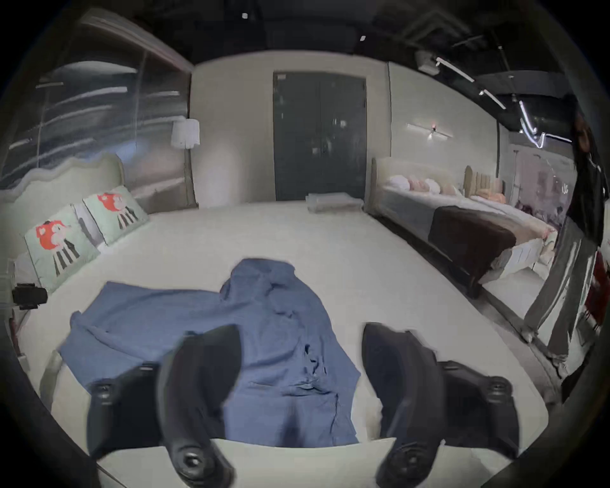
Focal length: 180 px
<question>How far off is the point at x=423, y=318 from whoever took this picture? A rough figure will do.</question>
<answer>29cm</answer>
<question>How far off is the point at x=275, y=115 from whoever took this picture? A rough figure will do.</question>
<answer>221cm</answer>
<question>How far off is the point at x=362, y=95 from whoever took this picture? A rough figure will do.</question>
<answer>212cm</answer>
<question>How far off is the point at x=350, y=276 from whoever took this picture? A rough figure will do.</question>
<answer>43cm</answer>
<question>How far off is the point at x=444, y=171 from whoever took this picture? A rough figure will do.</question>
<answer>248cm</answer>
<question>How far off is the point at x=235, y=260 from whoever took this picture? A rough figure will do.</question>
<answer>49cm</answer>
